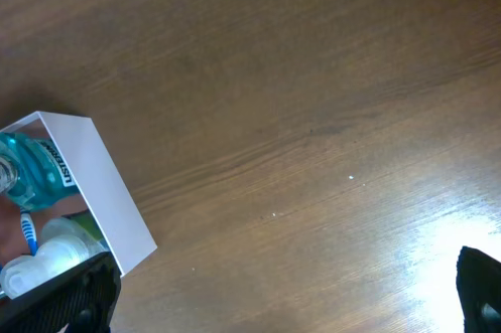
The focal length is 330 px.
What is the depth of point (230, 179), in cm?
42.0
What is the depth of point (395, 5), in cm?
41.0
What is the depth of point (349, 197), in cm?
41.7
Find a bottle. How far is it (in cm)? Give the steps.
Pixel: (19, 170)
Opposite edges: (12, 200), (25, 135)
Apparent size = √((25 − 12)² + (200 − 135)²) = 66 px
Physical size ≈ 6.1 cm
Depth = focal length × physical size / apparent size = 330 × 6.1 / 66 = 30.5 cm
